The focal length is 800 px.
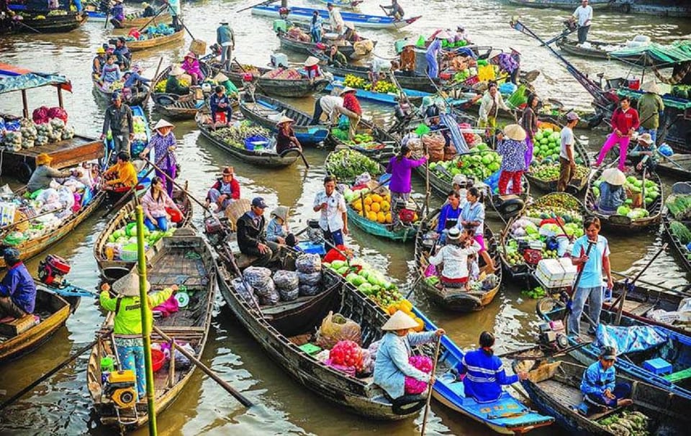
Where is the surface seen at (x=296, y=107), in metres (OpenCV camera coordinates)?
(-1.39, -3.16, 22.81)

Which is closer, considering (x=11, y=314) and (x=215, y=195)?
(x=11, y=314)

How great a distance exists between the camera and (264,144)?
18.7 m

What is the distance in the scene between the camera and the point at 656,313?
35.7ft

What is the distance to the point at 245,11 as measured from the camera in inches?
1507

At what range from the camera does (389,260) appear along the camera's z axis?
45.9 feet

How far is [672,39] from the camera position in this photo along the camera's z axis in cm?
3142

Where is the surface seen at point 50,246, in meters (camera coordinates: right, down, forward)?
(-5.24, 0.51, 14.19)

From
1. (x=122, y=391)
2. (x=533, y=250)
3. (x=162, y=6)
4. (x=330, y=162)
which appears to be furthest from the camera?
(x=162, y=6)

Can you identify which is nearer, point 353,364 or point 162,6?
point 353,364

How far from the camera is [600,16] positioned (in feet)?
119

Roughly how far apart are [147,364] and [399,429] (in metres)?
4.12

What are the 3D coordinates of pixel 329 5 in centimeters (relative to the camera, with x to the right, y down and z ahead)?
(-58, -758, 2841)

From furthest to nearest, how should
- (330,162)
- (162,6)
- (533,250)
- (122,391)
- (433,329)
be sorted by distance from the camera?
(162,6) > (330,162) > (533,250) > (433,329) > (122,391)

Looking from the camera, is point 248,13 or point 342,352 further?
point 248,13

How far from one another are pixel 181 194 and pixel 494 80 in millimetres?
8451

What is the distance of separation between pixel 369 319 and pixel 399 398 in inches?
68.8

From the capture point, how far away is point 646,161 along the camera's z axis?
15852mm

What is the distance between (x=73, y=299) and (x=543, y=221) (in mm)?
7718

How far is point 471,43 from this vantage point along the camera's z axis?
26.6 meters

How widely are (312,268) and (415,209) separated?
11.9 ft

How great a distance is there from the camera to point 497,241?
43.7 ft

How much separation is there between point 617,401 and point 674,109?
37.8 ft
